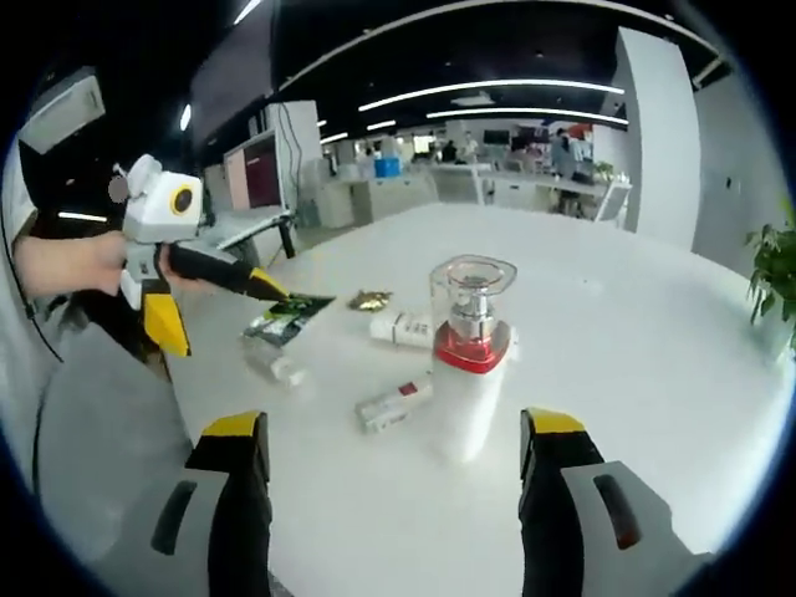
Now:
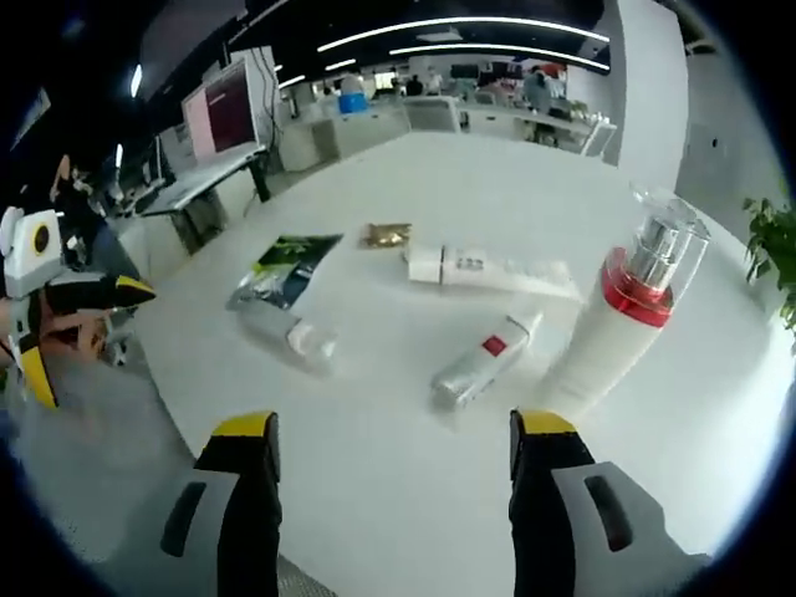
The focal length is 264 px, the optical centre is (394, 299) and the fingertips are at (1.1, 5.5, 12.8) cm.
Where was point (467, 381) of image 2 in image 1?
[377, 411]
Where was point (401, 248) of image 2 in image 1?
[378, 312]
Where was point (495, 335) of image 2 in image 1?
[412, 382]
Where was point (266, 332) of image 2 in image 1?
[259, 361]
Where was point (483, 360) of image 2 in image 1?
[394, 398]
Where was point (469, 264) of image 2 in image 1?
[416, 327]
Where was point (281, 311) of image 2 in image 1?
[274, 348]
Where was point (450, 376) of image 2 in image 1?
[367, 406]
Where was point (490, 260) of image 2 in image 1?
[432, 325]
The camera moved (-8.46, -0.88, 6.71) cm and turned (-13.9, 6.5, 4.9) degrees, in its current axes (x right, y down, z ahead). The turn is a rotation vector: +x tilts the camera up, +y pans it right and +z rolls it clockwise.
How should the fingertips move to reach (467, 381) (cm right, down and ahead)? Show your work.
Same point in image 1: (377, 411)
Lens distortion: small
Corrected for the turn = (377, 411) rotated by (13.9, -6.5, -4.9) degrees = (355, 344)
Parallax in x = 355 - 467 = -112 px
Pixels from centre = 355 - 394 = -39 px
Depth = (focal length * move right - pixels from centre * move ahead) / parallax = (264 * (-8.46) - (-39) * 6.71) / (-112) = (-2233.44 - (-261.69)) / (-112) = -1971.75 / (-112) = 17.6 cm
Right of the camera ≈ 5.2 cm
Down from the camera ≈ 5.8 cm
From the fingertips = (right, down, depth) - fingertips = (5.2, 5.8, 17.6) - (1.1, 5.5, 12.8) = (4.1, 0.3, 4.8) cm
Between the fingers? no
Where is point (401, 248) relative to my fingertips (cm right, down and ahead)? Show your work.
Same point in image 1: (378, 312)
Lens distortion: small
Corrected for the turn = (378, 312) rotated by (13.9, -6.5, -4.9) degrees = (345, 250)
Parallax in x = 345 - 401 = -56 px
Pixels from centre = 345 - 394 = -49 px
Depth = (focal length * move right - pixels from centre * move ahead) / parallax = (264 * (-8.46) - (-49) * 6.71) / (-56) = (-2233.44 - (-328.79)) / (-56) = -1904.65 / (-56) = 34.0 cm
Right of the camera ≈ 0.9 cm
Down from the camera ≈ -6.7 cm
From the fingertips = (right, down, depth) - fingertips = (0.9, -6.7, 34.0) - (1.1, 5.5, 12.8) = (-0.2, -12.2, 21.2) cm
Between the fingers? no
